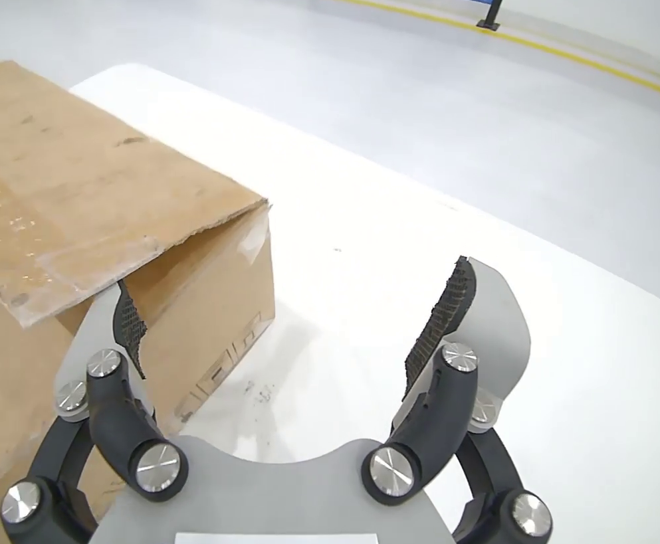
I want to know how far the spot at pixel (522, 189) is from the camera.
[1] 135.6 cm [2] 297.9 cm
1

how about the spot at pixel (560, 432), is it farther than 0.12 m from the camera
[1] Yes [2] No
1

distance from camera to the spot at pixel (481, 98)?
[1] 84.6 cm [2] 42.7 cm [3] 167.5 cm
3

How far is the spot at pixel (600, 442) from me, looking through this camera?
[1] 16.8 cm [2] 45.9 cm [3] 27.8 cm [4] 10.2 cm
3

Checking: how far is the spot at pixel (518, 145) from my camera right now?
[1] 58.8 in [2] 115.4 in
1

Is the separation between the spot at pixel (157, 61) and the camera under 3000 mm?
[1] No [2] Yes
2

